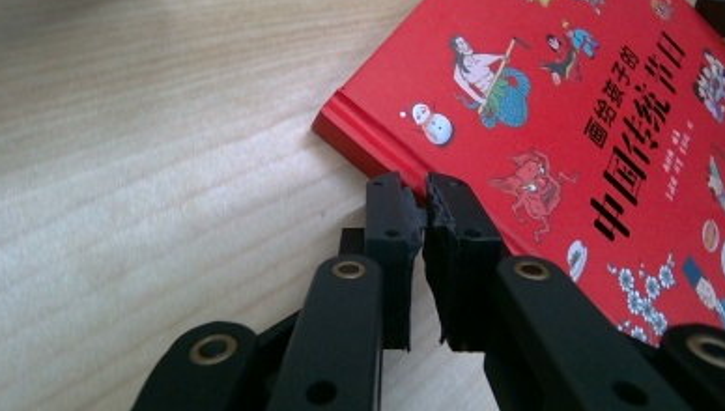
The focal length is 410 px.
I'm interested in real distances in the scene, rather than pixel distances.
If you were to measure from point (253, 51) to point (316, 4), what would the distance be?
0.089 ft

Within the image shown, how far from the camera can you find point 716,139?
16.4cm

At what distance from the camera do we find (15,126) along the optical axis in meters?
0.09

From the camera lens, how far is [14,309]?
8.0 cm

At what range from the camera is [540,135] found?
0.13 metres

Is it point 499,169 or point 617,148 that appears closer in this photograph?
point 499,169

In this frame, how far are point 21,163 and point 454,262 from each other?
0.09 metres

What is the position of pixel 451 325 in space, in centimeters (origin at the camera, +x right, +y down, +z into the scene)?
(1.7, 2.3, 7.7)

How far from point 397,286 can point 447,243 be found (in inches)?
0.50

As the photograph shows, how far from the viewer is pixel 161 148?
97mm

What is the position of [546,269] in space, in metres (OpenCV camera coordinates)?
(0.032, 0.011, 0.069)

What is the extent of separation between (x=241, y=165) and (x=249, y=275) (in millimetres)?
27

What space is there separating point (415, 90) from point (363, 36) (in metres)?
0.04

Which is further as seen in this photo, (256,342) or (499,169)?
(499,169)

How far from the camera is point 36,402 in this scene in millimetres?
78

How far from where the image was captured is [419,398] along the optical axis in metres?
0.10

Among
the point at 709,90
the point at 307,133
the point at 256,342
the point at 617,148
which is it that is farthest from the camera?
the point at 709,90

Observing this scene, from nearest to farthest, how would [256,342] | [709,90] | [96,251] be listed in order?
[256,342], [96,251], [709,90]

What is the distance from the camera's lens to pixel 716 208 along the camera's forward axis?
5.97 inches

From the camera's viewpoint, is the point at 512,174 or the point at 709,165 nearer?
the point at 512,174

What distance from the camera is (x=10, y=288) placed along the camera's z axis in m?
0.08

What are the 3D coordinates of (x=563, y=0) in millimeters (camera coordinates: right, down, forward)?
(76, -78, 150)

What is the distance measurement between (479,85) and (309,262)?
6.7cm
